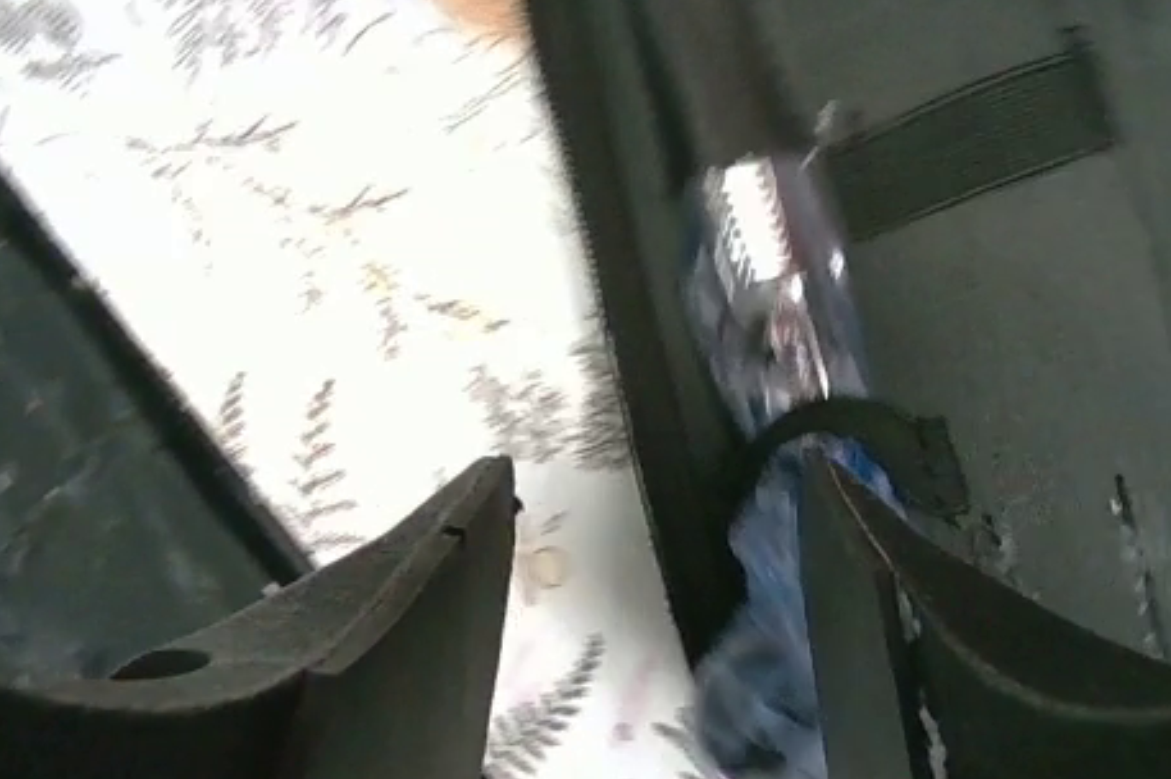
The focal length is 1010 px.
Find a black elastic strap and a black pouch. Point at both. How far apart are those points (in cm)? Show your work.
Black elastic strap: at (1036, 116), depth ≈ 15.5 cm
Black pouch: at (1100, 1), depth ≈ 15.1 cm
Difference across the image ≈ 1.8 cm
Depth difference = 15.5 − 15.1 = 0.4 cm
Straight-line distance = √(difference across the image² + depth difference²) = √(1.8² + 0.4²) = 1.8 cm
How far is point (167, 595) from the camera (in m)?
0.214
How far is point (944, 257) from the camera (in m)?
0.161
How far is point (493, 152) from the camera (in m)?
0.183
